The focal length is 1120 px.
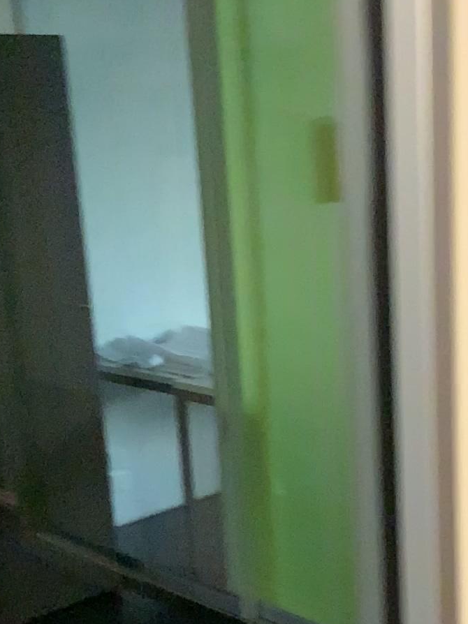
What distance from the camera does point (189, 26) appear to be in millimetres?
3451

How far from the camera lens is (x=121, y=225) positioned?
4.57m

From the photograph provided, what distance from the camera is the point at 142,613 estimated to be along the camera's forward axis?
12.4 feet

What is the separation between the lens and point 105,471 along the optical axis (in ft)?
14.7

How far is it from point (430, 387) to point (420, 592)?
174 mm

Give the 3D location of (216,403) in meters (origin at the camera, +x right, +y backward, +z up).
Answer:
(-0.06, -3.55, -0.29)

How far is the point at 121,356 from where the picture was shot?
449 cm

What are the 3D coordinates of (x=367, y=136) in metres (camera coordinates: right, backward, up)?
(0.10, -0.87, 0.13)

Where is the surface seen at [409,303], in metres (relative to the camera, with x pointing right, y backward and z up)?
(0.13, -0.85, 0.01)

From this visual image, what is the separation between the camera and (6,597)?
3.69m

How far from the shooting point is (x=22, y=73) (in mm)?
3616

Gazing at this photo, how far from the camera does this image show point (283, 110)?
324cm

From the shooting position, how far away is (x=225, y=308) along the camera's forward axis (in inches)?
136
